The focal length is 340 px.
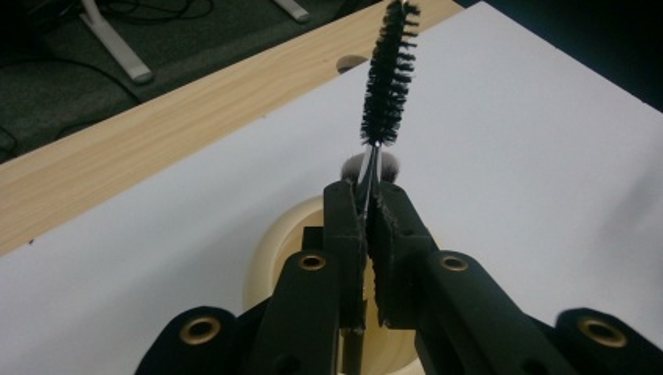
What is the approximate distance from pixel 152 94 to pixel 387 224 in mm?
1331

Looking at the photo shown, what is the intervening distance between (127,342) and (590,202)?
1.327 ft

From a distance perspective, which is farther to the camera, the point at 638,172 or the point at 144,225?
the point at 638,172

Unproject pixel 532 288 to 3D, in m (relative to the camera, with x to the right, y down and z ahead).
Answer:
(0.161, 0.081, 0.271)

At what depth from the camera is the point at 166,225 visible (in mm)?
254

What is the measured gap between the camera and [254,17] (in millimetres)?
1489

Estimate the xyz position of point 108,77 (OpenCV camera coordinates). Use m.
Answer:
(-0.800, -0.396, 1.208)

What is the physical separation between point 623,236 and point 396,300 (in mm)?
342

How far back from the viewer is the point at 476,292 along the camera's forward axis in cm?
6.4

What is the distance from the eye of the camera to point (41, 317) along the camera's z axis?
0.212 m

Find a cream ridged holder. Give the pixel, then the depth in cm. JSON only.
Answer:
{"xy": [269, 258], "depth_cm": 15.3}

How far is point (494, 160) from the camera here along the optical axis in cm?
33.7

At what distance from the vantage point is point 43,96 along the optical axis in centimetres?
113.1

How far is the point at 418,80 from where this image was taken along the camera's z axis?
1.258 ft

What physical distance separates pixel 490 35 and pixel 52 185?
518 mm

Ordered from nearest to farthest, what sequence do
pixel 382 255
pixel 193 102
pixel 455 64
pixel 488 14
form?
pixel 382 255, pixel 193 102, pixel 455 64, pixel 488 14

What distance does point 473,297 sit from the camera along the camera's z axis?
0.062 m

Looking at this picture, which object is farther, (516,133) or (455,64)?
(455,64)

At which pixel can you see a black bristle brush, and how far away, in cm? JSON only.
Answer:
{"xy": [390, 74], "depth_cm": 9.2}
